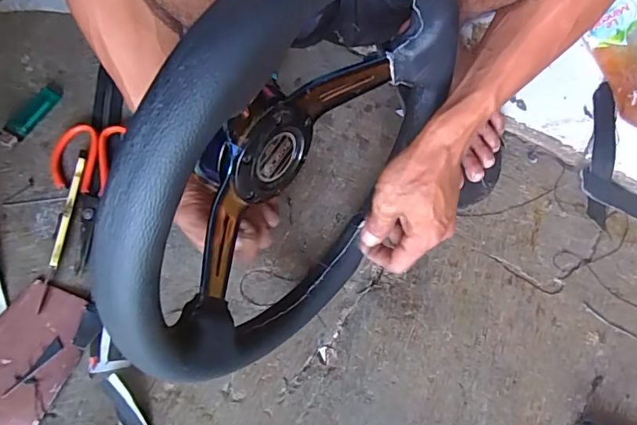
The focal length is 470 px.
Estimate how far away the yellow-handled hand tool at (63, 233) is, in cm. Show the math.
Edge pixels: (84, 156), (38, 312)
Physical span across the view ≈ 17.2 cm
Span in pixels = √((84 − 38)² + (312 − 156)²) = 163 px
Depth = focal length × physical span / span in pixels = 470 × 17.2 / 163 = 49.6 cm
